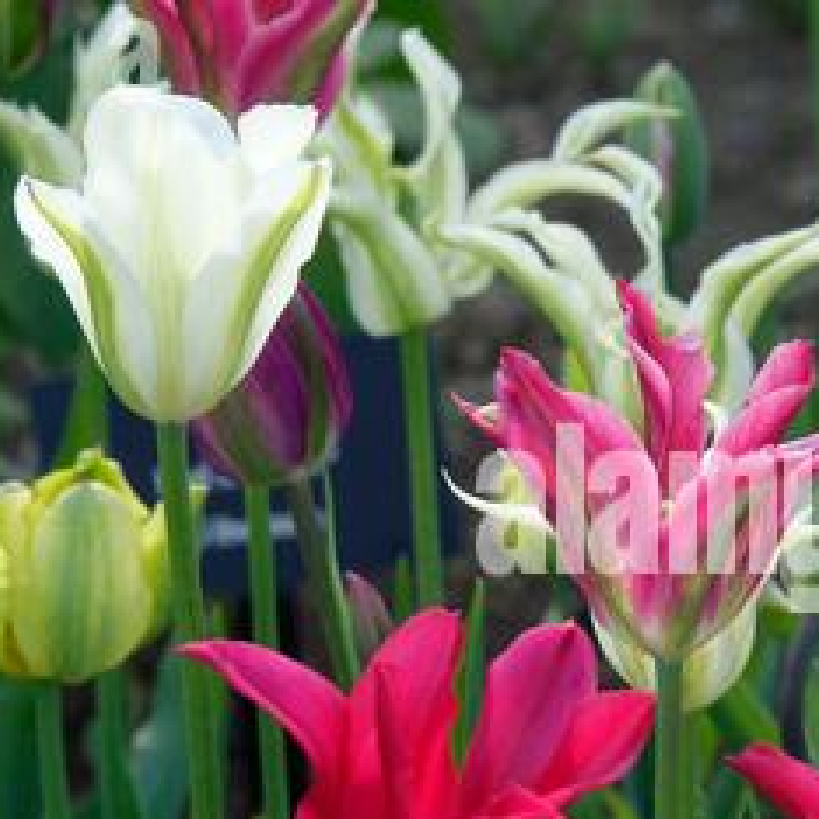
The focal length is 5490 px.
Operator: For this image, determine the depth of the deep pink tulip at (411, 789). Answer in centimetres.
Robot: Its depth is about 115 centimetres.
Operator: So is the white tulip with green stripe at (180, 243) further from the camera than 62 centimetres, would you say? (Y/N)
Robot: Y.
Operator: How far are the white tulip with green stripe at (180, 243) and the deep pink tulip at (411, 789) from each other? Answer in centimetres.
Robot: About 13 centimetres.
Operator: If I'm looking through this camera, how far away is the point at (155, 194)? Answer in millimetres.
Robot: 1164 millimetres from the camera.
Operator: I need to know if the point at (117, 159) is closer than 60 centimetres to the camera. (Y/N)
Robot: N.
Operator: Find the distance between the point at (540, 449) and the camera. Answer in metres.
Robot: 1.13 metres.
